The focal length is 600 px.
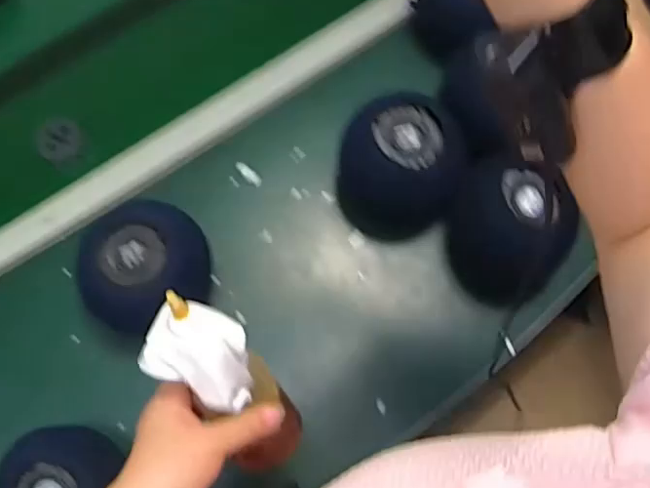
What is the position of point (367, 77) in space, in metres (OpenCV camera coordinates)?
(0.057, -0.205, 0.734)

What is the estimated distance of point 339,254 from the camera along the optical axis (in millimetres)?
651

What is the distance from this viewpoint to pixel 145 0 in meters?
0.858

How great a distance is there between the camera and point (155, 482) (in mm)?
331

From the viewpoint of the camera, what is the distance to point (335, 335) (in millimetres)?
627

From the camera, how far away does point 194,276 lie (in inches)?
21.99

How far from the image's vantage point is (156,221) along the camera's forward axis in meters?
0.549

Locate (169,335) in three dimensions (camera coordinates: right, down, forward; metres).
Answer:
(-0.090, 0.056, 0.348)

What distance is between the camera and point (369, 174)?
0.613 m

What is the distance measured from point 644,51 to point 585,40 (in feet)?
0.195

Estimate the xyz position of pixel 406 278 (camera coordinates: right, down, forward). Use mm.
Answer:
(88, 38, 639)

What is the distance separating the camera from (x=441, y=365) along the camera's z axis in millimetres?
606

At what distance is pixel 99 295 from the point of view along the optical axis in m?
0.558
